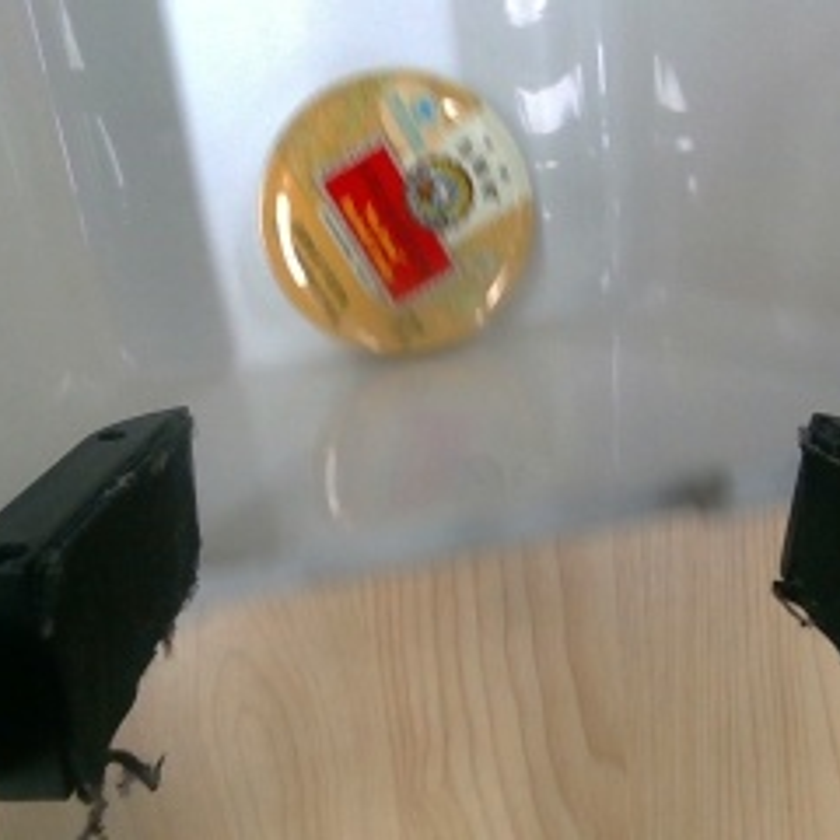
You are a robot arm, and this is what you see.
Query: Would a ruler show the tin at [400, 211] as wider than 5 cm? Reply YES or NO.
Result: YES
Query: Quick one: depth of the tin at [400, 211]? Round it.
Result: ~19 cm
